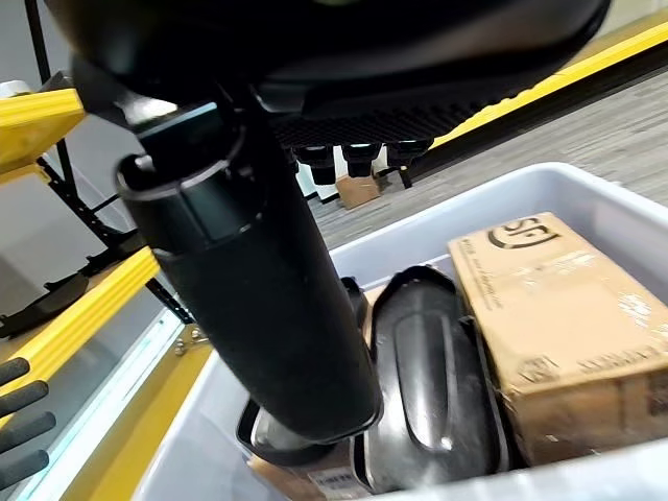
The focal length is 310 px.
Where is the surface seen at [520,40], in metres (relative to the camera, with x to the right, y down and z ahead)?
(0.027, -0.032, 0.046)

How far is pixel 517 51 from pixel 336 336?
6.0cm

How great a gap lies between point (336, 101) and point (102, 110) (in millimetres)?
39

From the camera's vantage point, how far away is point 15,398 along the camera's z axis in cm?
23.0

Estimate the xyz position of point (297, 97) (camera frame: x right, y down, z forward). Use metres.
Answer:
(-0.006, -0.028, 0.054)

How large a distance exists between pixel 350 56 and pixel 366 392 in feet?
0.245

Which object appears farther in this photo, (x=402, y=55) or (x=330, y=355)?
(x=330, y=355)

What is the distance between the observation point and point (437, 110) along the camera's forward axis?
61 mm

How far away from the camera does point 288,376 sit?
69mm

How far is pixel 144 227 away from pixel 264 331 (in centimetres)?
2.8

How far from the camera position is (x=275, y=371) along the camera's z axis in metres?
0.068

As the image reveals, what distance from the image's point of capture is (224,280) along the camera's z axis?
0.184 ft

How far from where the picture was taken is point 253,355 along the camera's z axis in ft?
0.215

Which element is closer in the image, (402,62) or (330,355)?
(402,62)

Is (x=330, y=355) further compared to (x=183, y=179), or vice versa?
(x=330, y=355)

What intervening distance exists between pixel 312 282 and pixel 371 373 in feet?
0.121

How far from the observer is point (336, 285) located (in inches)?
2.79

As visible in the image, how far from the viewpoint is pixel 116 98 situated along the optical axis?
0.161 ft

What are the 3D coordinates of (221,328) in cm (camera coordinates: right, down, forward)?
(-2.2, 1.4, 6.2)

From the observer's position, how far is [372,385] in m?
0.084

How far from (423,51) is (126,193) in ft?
0.166
